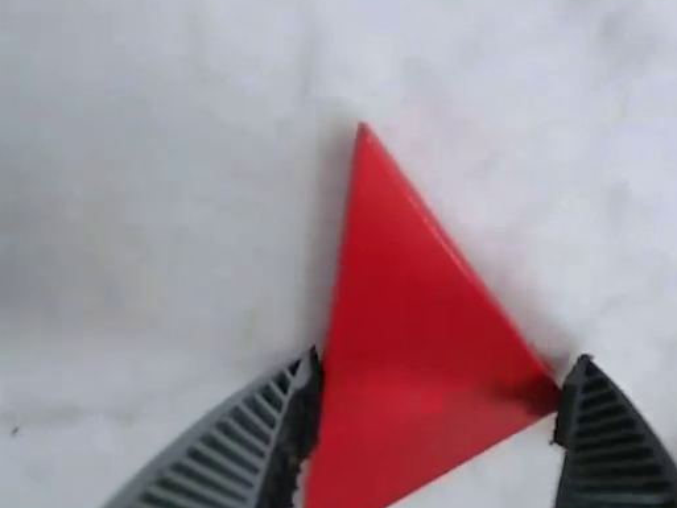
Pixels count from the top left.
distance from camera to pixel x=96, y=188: 4.4 inches
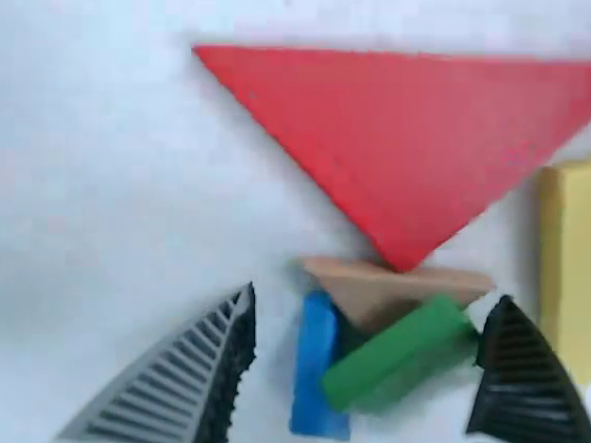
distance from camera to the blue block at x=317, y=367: 4.8 inches
